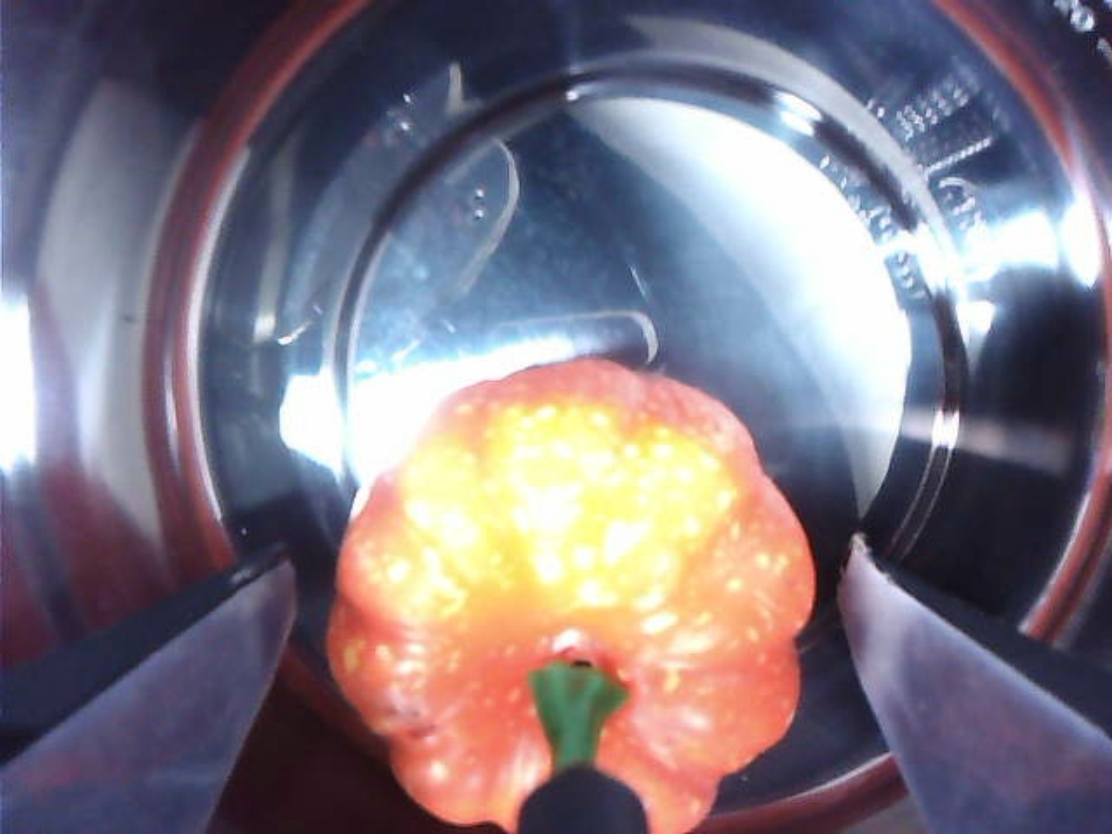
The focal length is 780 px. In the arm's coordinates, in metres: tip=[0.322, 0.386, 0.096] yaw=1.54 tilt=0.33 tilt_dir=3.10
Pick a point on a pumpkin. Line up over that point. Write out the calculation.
Pumpkin: at (574, 598)
Going straight down, the gripper lands at: (569, 565)
Offset right in the picture ≈ 0.000 m
Offset up in the picture ≈ 0.003 m
Picture right, in the arm's axes = (cos(yaw), sin(yaw)) = (cos(1.54), sin(1.54)) = (0.031, 1.000)
Picture up, in the arm's axes = (-sin(yaw), cos(yaw)) = (-1.000, 0.031)
Move = offset right × picture right + offset up × picture up = 0.000 × (0.031, 1.000) + 0.003 × (-1.000, 0.031) = (-0.003, 0.000) m
Target = tip + move = (0.322, 0.386) + (-0.003, 0.000) = (0.319, 0.386) m
Length of the move = √((-0.003)² + 0.000²) = 0.003 m
Lined up to begin with (within 0.02 m)? 0.003 < 0.02, so yes
